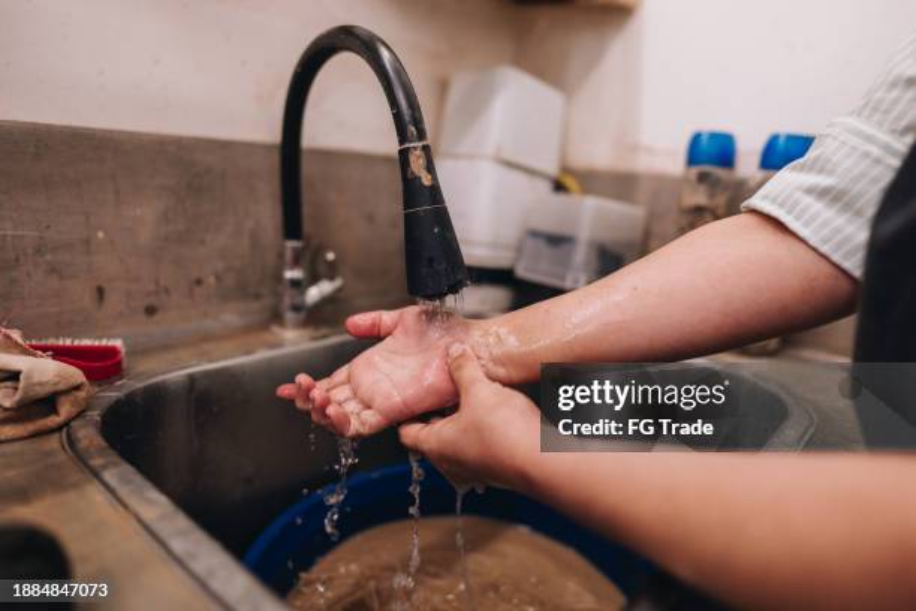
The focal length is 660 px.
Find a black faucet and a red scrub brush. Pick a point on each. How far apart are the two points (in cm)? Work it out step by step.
Black faucet: at (415, 172), depth ≈ 53.6 cm
Red scrub brush: at (86, 355), depth ≈ 59.3 cm
Gap in the image plane ≈ 33.5 cm
Depth gap = 59.3 - 53.6 = 5.7 cm
Distance = sqrt(gap in the image plane^2 + depth gap^2) = sqrt(33.5^2 + 5.7^2) = 34.0 cm
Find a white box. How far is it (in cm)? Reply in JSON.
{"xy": [578, 238], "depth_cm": 85.9}
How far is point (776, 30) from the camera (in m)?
0.810
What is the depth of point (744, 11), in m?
0.832
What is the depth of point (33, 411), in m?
0.502
